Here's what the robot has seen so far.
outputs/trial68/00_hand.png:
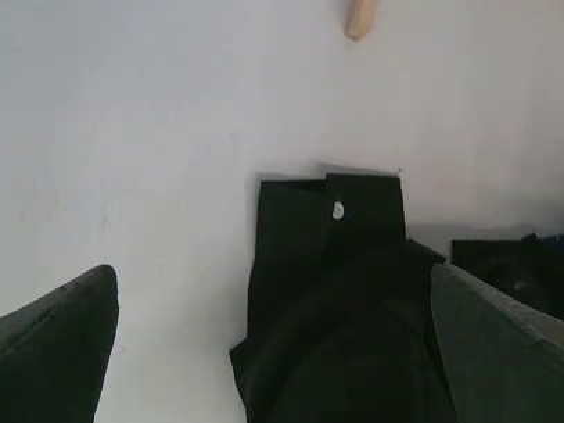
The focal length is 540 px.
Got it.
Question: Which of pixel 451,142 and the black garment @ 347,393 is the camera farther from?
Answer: pixel 451,142

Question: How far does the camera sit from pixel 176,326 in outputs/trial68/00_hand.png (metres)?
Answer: 0.356 m

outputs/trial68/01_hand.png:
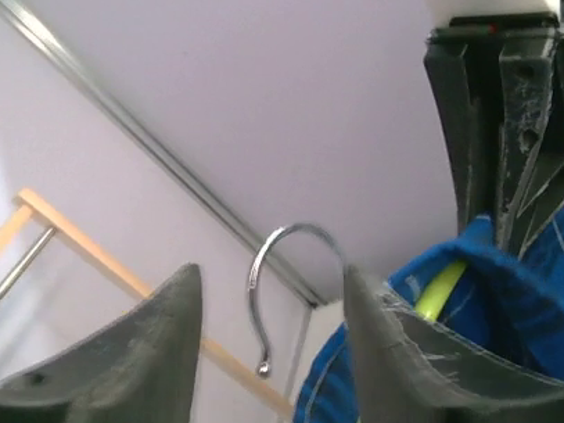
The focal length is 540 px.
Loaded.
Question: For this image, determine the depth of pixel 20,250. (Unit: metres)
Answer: 0.765 m

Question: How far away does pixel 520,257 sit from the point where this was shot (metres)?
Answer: 0.283 m

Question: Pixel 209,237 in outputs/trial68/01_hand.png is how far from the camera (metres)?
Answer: 1.053 m

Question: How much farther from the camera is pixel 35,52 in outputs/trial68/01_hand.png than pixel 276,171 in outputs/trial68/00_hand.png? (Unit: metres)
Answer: 0.523 m

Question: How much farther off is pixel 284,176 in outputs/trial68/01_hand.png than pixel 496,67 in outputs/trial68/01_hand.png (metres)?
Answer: 0.741 m

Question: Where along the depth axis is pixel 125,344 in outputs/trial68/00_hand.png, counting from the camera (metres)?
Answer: 0.344 m

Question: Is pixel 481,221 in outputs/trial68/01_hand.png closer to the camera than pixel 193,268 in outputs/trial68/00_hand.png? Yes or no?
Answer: yes

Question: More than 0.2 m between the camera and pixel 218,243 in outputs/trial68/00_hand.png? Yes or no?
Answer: yes

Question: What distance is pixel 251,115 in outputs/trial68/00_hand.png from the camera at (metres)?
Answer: 0.392 m

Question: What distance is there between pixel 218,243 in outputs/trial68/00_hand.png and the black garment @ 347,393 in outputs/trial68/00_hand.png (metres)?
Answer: 0.136 m

